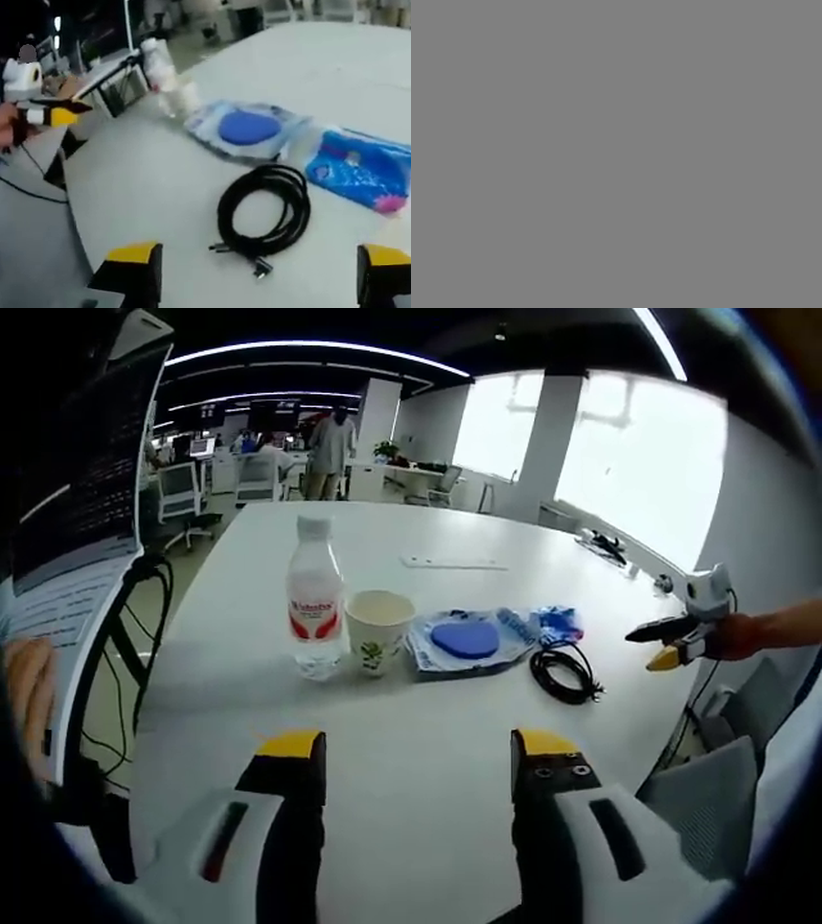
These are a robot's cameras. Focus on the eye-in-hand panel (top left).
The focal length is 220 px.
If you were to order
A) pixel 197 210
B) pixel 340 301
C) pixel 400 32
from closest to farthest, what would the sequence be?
1. pixel 340 301
2. pixel 197 210
3. pixel 400 32

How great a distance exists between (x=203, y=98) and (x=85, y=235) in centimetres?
38.5

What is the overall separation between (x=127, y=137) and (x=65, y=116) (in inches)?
7.81

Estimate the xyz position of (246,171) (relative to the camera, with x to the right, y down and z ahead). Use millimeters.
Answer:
(54, 24, 289)

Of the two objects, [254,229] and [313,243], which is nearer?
[313,243]

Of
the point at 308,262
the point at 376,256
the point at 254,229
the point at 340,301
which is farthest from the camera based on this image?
the point at 254,229

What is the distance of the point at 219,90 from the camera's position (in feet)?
1.696

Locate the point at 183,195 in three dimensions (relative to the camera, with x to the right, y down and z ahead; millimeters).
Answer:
(-31, 57, 299)

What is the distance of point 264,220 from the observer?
225 mm

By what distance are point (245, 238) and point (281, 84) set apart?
13.99 inches

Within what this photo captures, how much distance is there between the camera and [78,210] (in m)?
0.365

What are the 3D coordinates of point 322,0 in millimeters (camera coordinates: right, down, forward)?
(1337, -1913, 1955)

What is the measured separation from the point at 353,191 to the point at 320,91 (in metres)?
0.246

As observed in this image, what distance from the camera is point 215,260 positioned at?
21.1cm

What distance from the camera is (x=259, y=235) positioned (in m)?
0.215

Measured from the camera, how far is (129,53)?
570 mm

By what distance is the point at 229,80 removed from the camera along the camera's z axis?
0.541 m

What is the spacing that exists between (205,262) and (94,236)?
195 millimetres

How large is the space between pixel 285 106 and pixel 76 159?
1.760 feet

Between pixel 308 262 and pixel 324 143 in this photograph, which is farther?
pixel 324 143

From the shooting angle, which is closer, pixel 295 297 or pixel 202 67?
pixel 295 297

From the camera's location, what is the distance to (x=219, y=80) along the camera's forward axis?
0.573m

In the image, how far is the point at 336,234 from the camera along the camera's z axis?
17.8 cm
